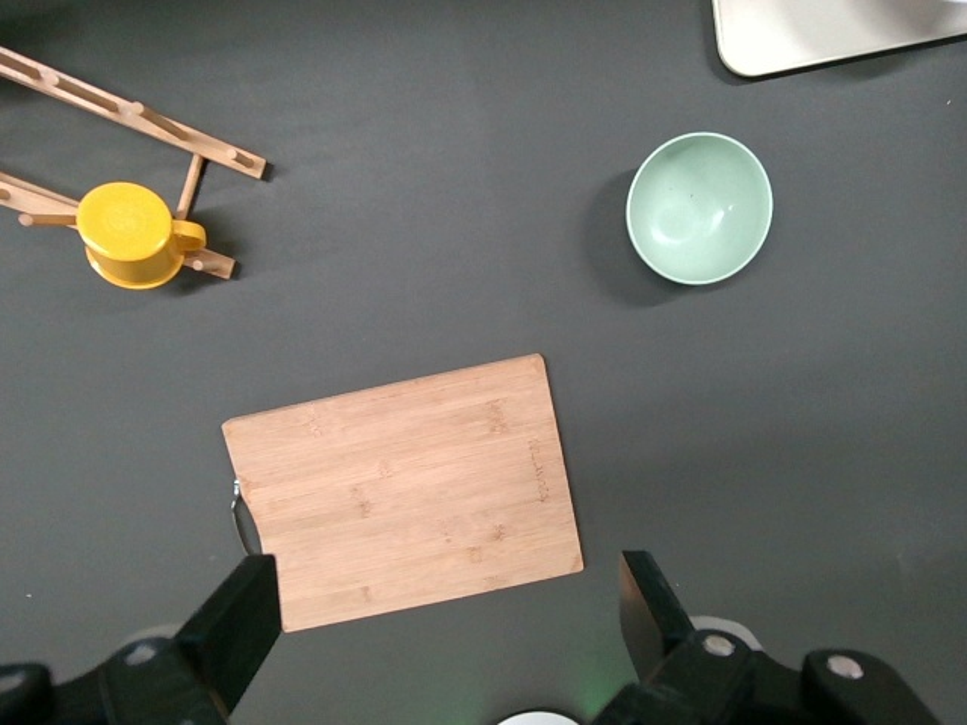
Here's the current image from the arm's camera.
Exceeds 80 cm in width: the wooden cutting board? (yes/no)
No.
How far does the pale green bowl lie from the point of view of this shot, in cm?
56.6
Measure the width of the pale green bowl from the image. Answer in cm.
13.2
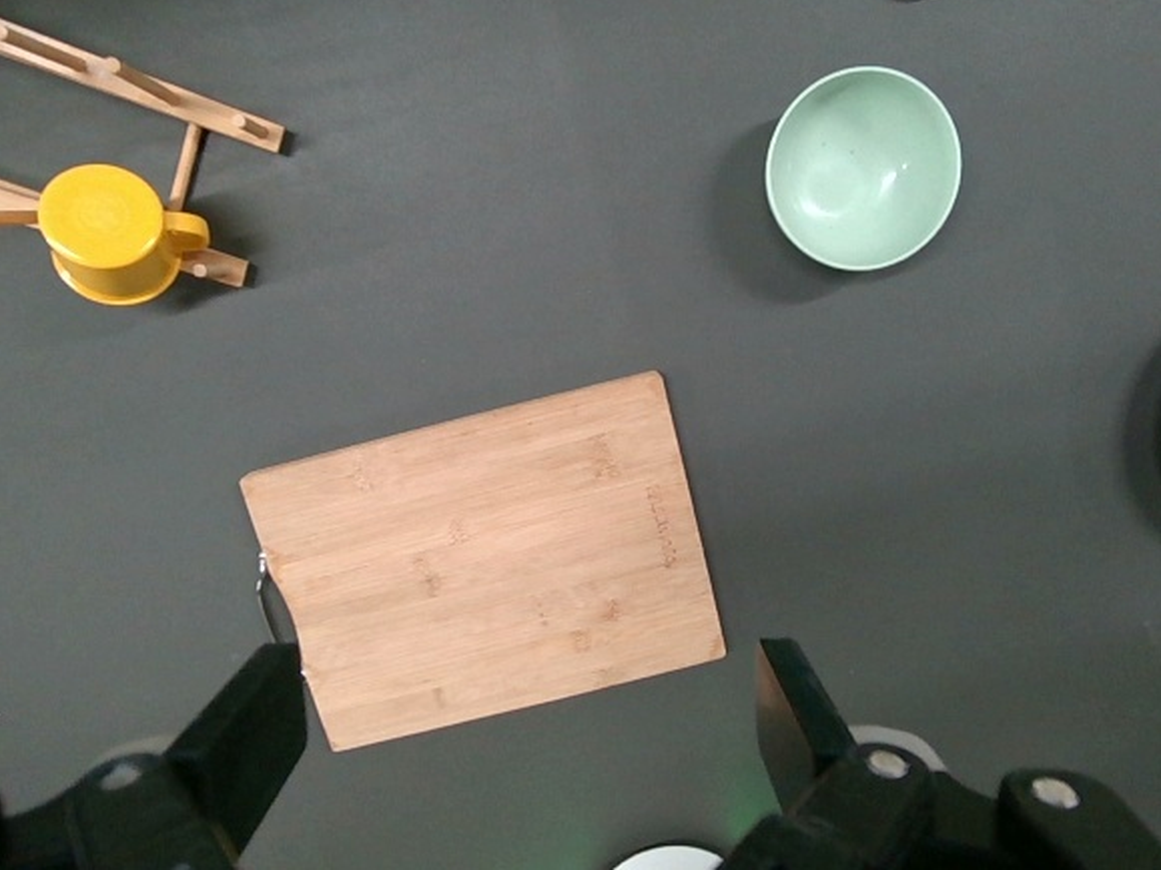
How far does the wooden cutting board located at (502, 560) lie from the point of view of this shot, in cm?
60.6
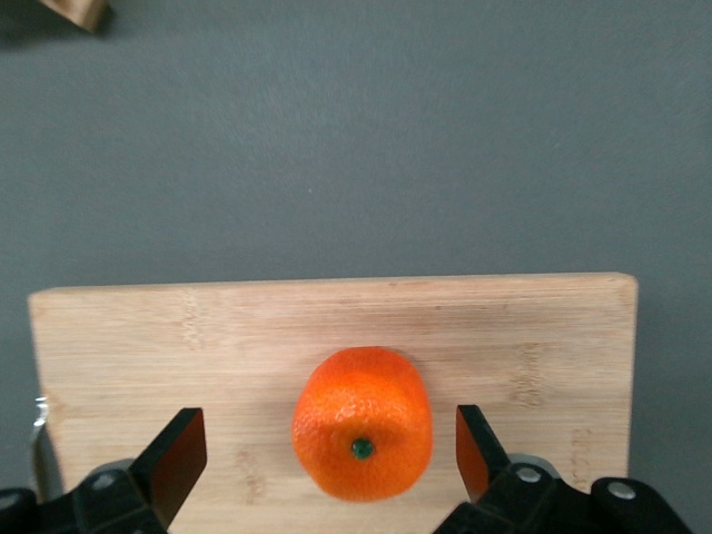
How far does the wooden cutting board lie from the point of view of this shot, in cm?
23.0
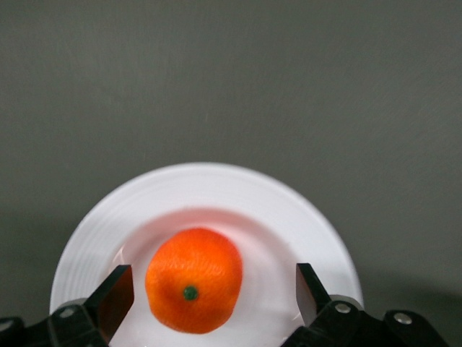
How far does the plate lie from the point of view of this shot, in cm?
19.4
